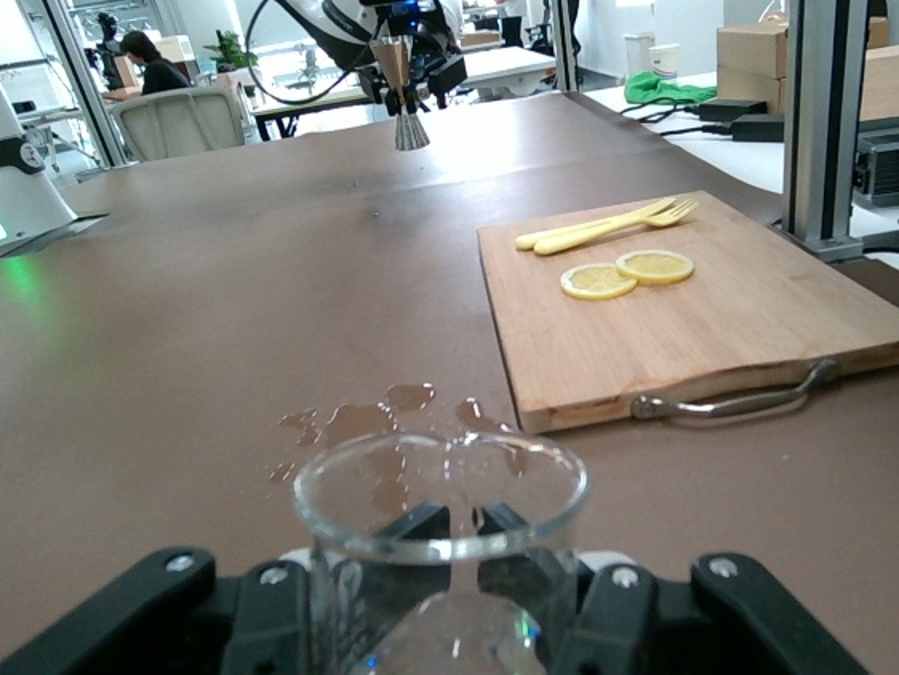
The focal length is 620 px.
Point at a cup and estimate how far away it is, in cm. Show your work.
Pixel: (445, 562)
Opposite edges: (312, 555), (575, 555)
Apparent span = 575 - 312 = 263 px
Physical span ≈ 4.9 cm
Distance = focal length * physical span / apparent span = 620 * 4.9 / 263 = 11.6 cm
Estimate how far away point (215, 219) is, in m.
0.899
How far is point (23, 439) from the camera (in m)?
0.415
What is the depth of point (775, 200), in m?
0.608
